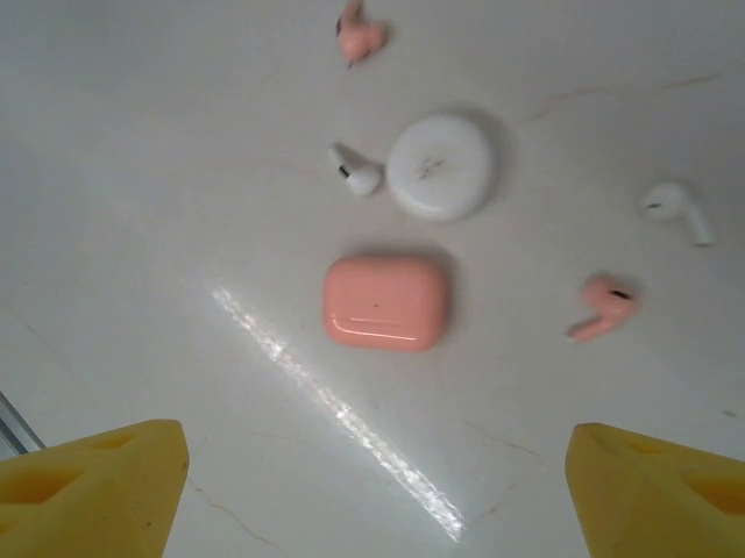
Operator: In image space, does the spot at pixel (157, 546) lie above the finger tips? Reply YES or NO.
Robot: NO
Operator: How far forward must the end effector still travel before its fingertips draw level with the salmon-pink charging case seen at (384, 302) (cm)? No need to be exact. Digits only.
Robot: 12
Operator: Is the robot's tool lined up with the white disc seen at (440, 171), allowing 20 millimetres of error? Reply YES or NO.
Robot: NO
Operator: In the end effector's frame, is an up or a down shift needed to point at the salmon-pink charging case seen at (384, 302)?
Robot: down
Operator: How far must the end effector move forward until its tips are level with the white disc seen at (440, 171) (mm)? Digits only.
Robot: 132
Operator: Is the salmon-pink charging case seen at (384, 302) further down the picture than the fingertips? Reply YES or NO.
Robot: NO
